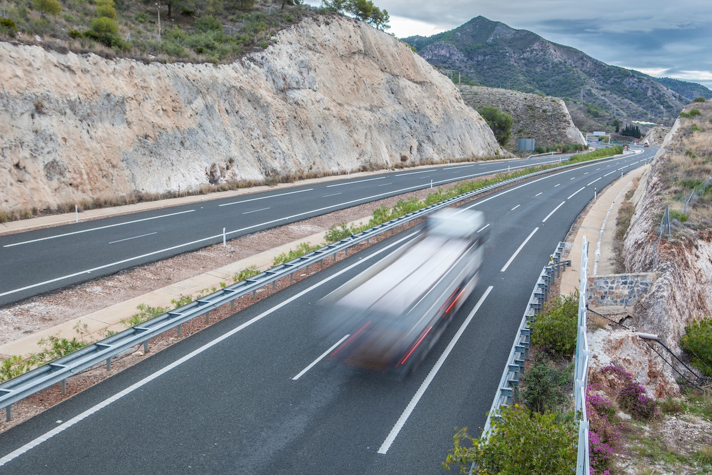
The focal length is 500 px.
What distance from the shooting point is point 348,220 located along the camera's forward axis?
23.7 metres

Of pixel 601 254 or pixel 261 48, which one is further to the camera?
pixel 261 48

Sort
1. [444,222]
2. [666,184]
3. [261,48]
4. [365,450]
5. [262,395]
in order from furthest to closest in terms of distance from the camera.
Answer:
[261,48] → [666,184] → [444,222] → [262,395] → [365,450]

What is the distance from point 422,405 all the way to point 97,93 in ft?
85.2

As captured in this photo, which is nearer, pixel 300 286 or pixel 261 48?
pixel 300 286

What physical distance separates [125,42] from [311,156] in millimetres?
15562

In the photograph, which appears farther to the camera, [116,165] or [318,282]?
[116,165]

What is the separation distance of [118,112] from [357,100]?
26493 mm

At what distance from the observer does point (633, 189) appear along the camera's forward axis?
117 ft

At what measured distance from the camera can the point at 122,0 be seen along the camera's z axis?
45.8 m

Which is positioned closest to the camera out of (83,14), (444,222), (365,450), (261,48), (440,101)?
(365,450)

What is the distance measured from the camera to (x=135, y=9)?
44812 millimetres

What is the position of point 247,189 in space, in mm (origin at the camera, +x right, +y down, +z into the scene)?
(-7037, -3130, 32250)

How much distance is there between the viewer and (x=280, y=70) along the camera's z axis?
1655 inches

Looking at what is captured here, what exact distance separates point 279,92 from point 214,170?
12.7 m

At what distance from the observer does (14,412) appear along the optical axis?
24.7 ft

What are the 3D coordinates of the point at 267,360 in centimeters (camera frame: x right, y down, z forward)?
(-169, 233, 946)

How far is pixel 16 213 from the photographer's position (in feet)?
68.3

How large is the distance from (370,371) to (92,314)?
718cm

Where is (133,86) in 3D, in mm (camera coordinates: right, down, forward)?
(-12914, -8720, 28875)

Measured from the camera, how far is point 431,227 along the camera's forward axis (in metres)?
12.3

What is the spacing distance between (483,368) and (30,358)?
322 inches

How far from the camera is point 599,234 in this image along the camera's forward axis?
22.6 meters
